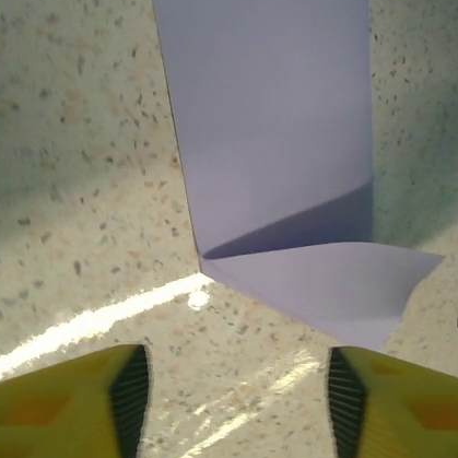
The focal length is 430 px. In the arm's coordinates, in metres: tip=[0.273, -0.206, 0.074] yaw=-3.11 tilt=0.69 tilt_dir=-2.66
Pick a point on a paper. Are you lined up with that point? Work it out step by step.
Paper: at (267, 47)
Going straight down, the gripper lands at: (124, 280)
Error right in the image ≈ 0.060 m
Error up in the image ≈ 0.081 m
Image right, in the arm's axes = (cos(yaw), sin(yaw)) = (cos(-3.11), sin(-3.11)) = (-1.000, -0.032)
Image up, in the arm's axes = (-sin(yaw), cos(yaw)) = (0.032, -1.000)
Move = error right × image right + error up × image up = 0.060 × (-1.000, -0.032) + 0.081 × (0.032, -1.000) = (-0.057, -0.083) m
Goal = tip + move = (0.273, -0.206) + (-0.057, -0.083) = (0.216, -0.289) m
Distance to move = √((-0.057)² + (-0.083)²) = 0.101 m
Lined up (within 0.02 m)? 0.101 ≥ 0.02, so no
